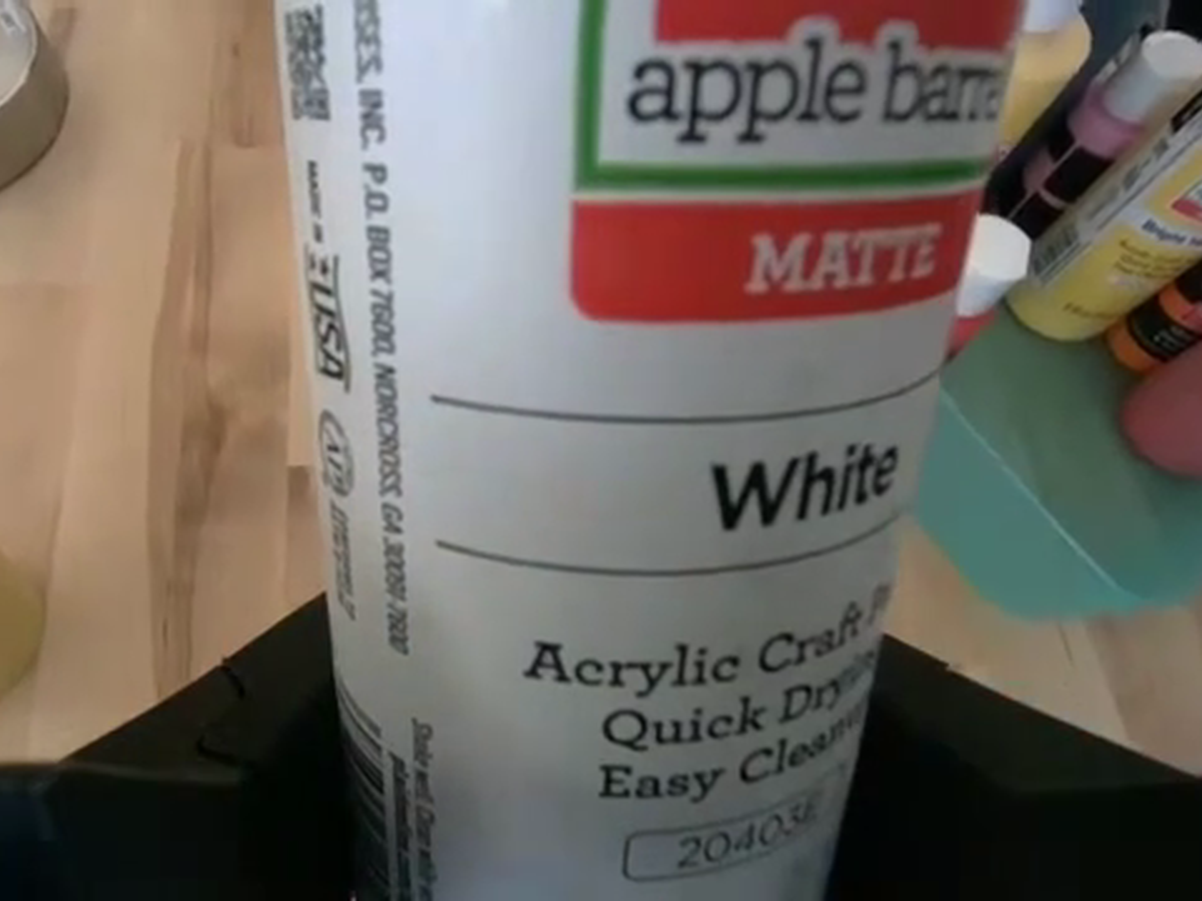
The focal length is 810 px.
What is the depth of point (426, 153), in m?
0.05
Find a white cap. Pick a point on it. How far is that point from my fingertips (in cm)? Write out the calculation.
Where the fingertips would meet: at (560, 599), depth ~ 11.0 cm
White cap: at (997, 246), depth ~ 25.9 cm
Ahead = object depth - fingertip depth = 25.9 - 11.0 = 14.9 cm
Right of the fingertips ~ 15.5 cm
Down from the fingertips ~ -8.7 cm
Total distance = sqrt(ahead**2 + right**2 + down**2) = sqrt(14.9**2 + 15.5**2 + (-8.7)**2) = 23.2 cm
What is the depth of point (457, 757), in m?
0.06
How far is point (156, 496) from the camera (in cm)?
31.9
